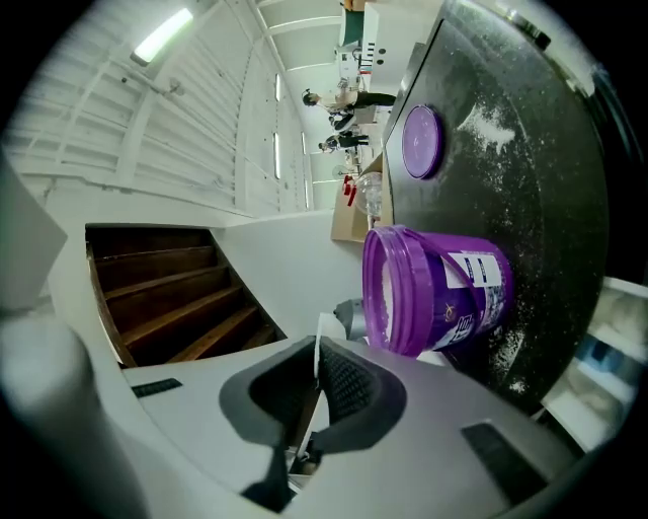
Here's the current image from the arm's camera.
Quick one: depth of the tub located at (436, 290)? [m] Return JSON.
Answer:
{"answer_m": 0.11}
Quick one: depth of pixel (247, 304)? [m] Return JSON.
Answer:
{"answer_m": 1.53}
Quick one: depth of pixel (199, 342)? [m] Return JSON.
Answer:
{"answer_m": 0.84}
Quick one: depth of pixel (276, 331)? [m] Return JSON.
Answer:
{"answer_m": 1.53}
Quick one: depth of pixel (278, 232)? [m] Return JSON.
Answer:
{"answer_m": 1.53}
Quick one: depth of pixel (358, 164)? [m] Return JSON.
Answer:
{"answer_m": 4.76}
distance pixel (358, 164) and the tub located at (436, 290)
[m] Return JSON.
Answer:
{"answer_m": 5.96}
